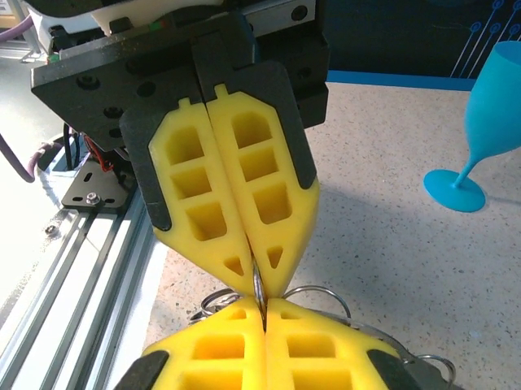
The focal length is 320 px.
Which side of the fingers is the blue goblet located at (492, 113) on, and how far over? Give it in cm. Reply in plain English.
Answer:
Seen from the wrist camera, the blue goblet located at (492, 113) is offset from the fingertips by 21.7 cm to the right.
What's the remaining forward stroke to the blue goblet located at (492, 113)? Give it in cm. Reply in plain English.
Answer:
The approach-axis offset between the TCP and the blue goblet located at (492, 113) is 23.7 cm.
